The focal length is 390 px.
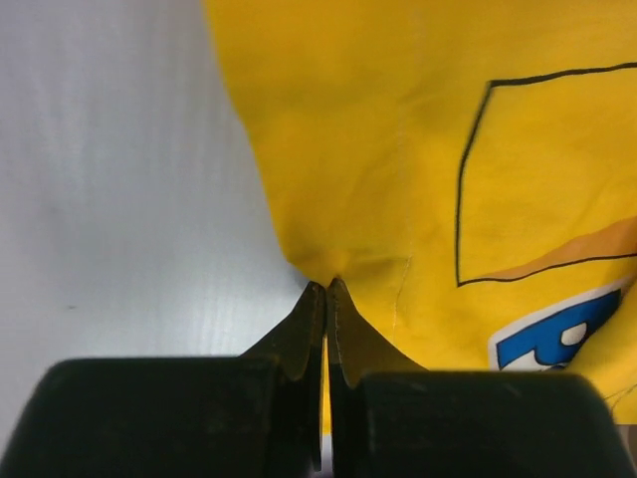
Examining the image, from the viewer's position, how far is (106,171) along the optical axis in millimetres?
107

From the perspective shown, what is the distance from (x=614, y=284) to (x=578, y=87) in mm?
106

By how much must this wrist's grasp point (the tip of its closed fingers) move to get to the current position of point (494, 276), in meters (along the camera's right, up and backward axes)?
(0.071, 0.004, -0.015)

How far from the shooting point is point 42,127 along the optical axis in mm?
97

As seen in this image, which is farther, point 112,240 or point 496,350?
point 496,350

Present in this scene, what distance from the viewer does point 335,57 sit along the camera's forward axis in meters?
0.103

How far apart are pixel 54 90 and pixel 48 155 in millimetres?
18

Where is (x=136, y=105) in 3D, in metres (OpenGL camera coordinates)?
(-0.047, 0.034, -0.098)

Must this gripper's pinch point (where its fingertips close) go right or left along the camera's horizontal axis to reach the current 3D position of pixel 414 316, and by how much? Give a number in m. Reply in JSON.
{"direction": "right", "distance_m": 0.038}

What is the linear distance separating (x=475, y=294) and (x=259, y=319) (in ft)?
0.304

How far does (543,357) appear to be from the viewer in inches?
8.11

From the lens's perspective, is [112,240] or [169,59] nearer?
[169,59]

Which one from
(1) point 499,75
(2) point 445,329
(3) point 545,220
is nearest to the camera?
(1) point 499,75

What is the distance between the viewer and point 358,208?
5.23 inches

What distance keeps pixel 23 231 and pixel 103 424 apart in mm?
109

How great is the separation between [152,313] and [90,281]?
24 mm

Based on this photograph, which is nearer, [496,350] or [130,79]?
[130,79]

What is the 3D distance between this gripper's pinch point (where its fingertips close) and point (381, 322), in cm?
3.2

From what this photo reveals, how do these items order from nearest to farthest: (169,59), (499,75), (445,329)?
(169,59) < (499,75) < (445,329)

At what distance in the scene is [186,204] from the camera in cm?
11.7

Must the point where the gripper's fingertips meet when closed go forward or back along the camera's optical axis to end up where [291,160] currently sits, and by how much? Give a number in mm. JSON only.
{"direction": "back", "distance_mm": 32}

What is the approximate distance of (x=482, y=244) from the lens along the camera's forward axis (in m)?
0.153

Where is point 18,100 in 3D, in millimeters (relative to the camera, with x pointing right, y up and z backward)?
(-73, 34, -92)

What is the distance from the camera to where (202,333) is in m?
0.151

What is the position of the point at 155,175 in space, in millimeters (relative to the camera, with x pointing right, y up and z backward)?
(-48, 18, -110)

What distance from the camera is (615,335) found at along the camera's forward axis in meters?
0.195

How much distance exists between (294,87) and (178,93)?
0.030m
